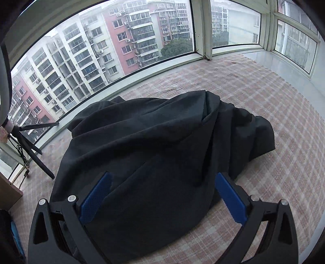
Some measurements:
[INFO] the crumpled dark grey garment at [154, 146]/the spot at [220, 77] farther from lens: spot at [220, 77]
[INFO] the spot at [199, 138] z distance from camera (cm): 16.5
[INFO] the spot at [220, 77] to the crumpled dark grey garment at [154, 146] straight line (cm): 35.7
